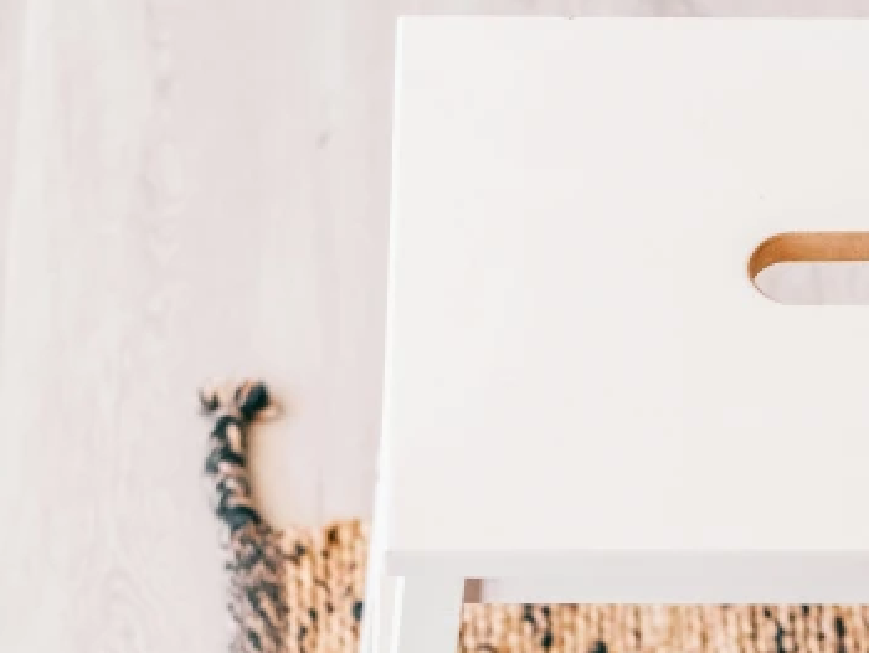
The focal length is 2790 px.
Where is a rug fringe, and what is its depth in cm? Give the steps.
Location: (232, 445)
Opposite edges: (232, 527), (234, 381)
Apparent span = √((234 - 232)² + (527 - 381)²) = 146 px
Physical span ≈ 7.0 cm
Distance = focal length · physical span / apparent span = 2790 · 7.0 / 146 = 133.8 cm
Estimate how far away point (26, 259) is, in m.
1.39
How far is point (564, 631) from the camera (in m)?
1.29
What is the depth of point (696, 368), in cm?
86.8
